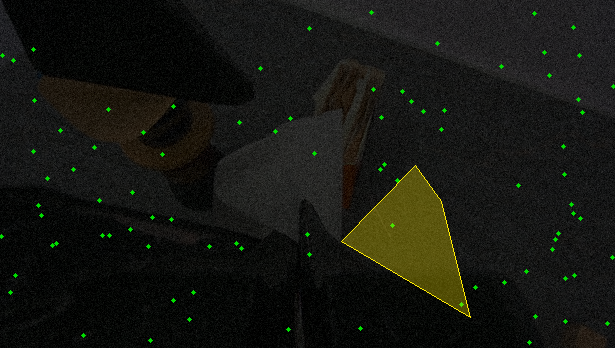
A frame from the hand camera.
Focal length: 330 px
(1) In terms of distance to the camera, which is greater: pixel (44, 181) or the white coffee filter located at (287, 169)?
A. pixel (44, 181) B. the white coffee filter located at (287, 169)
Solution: A
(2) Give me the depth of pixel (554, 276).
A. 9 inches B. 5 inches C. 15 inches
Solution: C
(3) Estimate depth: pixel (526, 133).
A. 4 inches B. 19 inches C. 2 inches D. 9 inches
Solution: B
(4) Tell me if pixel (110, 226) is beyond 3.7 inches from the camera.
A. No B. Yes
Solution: A
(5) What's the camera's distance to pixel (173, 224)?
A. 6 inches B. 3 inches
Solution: B
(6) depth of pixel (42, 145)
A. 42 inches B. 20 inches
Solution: B
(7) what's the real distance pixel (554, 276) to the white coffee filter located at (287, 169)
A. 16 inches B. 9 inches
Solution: A
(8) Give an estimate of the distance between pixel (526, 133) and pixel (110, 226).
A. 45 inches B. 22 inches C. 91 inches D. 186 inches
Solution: B
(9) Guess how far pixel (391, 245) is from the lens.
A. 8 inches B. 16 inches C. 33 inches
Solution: B
